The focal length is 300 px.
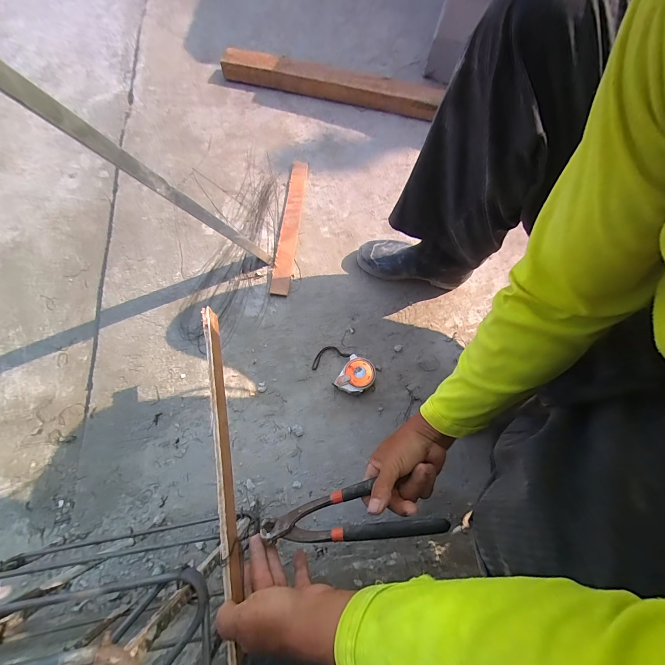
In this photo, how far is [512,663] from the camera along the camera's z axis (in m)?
0.17

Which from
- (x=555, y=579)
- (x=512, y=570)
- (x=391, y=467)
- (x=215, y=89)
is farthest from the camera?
(x=215, y=89)

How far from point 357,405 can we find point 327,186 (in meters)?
0.55

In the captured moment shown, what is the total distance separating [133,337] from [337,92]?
83.7 cm

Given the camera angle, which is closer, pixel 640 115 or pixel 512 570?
pixel 640 115

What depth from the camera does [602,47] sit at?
25.8 cm

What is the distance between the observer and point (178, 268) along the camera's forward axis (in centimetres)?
69.3

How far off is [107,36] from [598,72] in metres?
1.51

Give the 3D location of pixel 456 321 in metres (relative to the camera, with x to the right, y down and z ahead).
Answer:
(0.277, -0.025, 0.677)

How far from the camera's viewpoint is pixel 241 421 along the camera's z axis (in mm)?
588

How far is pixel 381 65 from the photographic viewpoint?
3.093ft

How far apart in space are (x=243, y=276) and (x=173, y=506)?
465mm

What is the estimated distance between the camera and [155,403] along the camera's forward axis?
0.59 m

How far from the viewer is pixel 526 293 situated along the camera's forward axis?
29.6cm

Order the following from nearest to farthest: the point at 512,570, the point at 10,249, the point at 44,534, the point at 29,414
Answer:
the point at 512,570 < the point at 44,534 < the point at 29,414 < the point at 10,249

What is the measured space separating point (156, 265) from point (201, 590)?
645 mm

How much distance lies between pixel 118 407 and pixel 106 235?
1.483 ft

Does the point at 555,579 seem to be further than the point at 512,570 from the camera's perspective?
No

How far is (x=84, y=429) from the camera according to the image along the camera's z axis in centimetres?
56.8

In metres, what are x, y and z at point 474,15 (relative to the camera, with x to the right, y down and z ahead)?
(0.365, -0.816, 0.783)

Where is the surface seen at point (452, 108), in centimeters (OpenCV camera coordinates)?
(14.1, -26.4, 35.8)

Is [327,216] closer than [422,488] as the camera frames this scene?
No

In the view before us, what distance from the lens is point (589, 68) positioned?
267 millimetres
